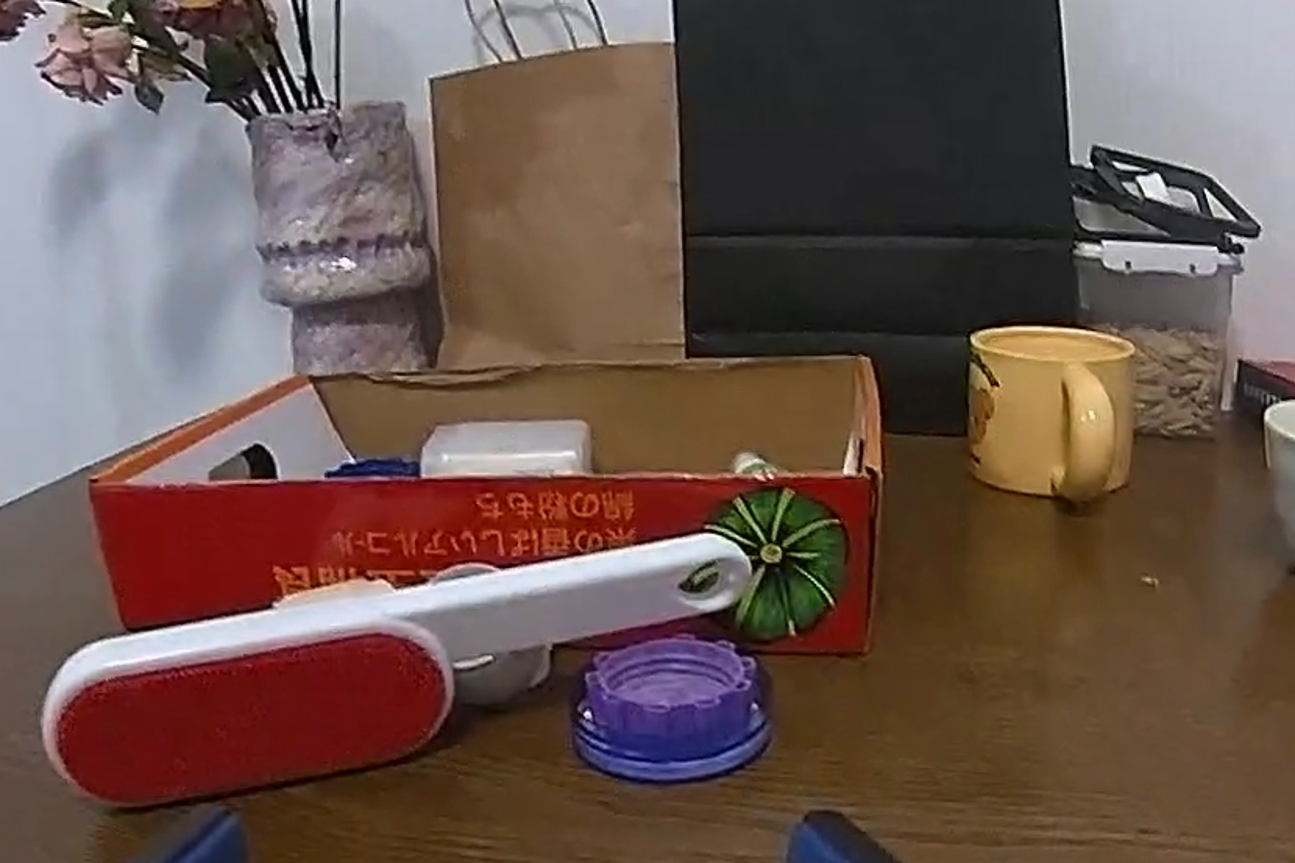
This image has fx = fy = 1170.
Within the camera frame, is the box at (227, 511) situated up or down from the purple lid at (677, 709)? up
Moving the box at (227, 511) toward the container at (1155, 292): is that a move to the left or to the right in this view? right
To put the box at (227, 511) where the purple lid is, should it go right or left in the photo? right
